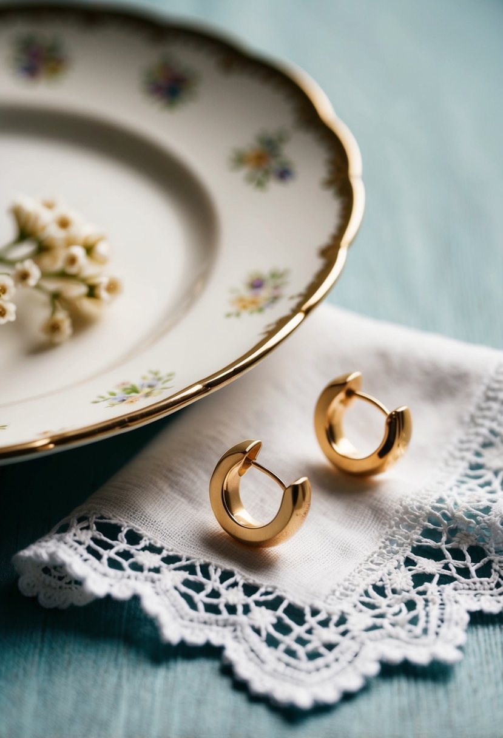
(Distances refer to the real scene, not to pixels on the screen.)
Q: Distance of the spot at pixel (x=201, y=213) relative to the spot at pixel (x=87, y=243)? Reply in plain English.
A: The actual distance between the spot at pixel (x=87, y=243) and the spot at pixel (x=201, y=213) is close to 3.7 centimetres.
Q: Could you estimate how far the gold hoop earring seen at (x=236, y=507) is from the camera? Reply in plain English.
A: Seen from the camera, the gold hoop earring seen at (x=236, y=507) lies at a depth of 18.7 centimetres.
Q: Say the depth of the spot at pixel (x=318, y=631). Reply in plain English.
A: From the viewpoint of this photo, the spot at pixel (x=318, y=631) is 17.5 centimetres away.
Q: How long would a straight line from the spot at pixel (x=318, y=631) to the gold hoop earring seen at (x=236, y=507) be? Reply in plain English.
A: In the real scene, the spot at pixel (x=318, y=631) and the gold hoop earring seen at (x=236, y=507) are separated by 2.4 centimetres, point to point.
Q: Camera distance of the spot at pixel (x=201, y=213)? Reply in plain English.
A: The camera sees the spot at pixel (x=201, y=213) at a depth of 25.0 centimetres.
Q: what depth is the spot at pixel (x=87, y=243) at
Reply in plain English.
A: The camera is separated from the spot at pixel (x=87, y=243) by 22.1 centimetres.
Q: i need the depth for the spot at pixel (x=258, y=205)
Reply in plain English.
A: In camera coordinates, the spot at pixel (x=258, y=205) has a depth of 24.4 centimetres.
